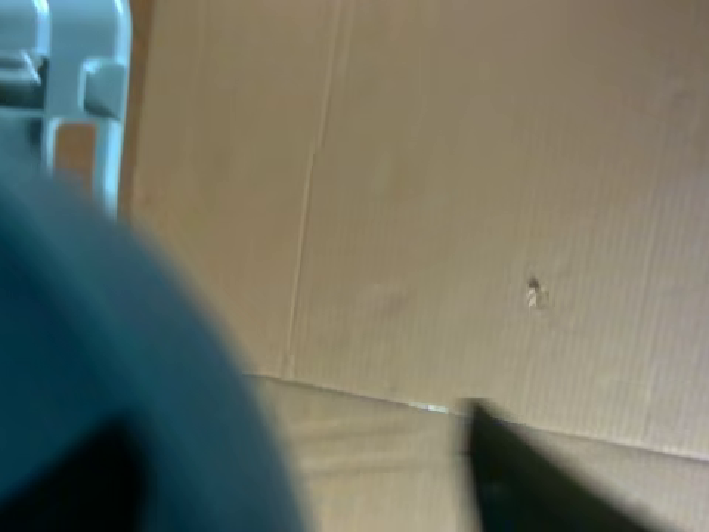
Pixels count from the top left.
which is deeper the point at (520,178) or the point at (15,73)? point at (520,178)
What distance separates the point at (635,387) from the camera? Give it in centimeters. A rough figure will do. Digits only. 40
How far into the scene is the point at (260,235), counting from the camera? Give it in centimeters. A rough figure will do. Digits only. 41
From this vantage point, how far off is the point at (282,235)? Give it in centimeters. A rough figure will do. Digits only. 41
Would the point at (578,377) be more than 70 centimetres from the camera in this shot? no
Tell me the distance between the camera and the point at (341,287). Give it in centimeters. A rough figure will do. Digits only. 41
